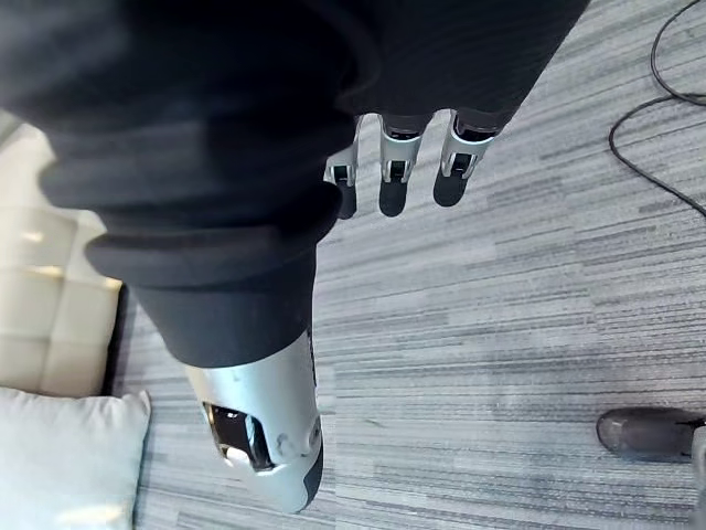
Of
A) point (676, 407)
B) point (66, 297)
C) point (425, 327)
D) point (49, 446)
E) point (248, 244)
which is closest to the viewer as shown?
point (248, 244)

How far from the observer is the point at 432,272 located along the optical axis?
677 millimetres

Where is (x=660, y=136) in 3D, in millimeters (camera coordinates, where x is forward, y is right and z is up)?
(546, 526, 236)

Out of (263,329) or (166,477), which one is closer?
(263,329)

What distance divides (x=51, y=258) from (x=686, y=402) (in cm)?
155.1

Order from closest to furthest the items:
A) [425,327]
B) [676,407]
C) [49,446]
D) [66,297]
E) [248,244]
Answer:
[248,244], [676,407], [425,327], [49,446], [66,297]

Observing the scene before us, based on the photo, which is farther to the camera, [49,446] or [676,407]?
[49,446]

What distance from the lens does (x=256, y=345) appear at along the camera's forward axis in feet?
0.228

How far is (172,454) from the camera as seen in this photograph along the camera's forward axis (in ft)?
2.968

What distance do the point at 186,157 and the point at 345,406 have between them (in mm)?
710

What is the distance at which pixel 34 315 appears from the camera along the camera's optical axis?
0.978m

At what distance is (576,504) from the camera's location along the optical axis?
1.579 feet

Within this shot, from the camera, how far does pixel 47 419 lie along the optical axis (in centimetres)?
89.0

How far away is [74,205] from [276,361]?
4.7 centimetres

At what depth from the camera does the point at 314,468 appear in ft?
0.287

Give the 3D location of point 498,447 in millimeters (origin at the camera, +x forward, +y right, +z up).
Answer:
(547, 252, -278)

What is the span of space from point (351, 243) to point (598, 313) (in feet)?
1.624

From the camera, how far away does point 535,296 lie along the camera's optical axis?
0.577m

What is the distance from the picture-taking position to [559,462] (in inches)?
19.85

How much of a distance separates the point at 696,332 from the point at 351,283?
0.577 metres

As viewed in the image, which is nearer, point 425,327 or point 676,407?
point 676,407

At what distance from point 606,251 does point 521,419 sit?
30.7cm

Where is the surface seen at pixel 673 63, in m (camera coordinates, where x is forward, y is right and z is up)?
(0.560, 0.572, 0.373)
